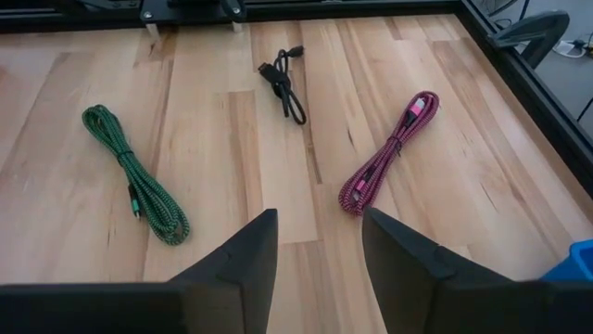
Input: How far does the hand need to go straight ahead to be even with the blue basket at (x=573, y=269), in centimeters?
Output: Approx. 5.3 centimeters.
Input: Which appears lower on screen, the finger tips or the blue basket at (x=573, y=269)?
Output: The blue basket at (x=573, y=269).
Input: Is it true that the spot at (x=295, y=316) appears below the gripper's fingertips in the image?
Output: Yes.
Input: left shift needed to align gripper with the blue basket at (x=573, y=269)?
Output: No
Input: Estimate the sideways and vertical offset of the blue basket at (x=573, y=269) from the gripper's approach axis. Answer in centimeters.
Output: 15.9 centimeters to the right; 6.5 centimeters down.
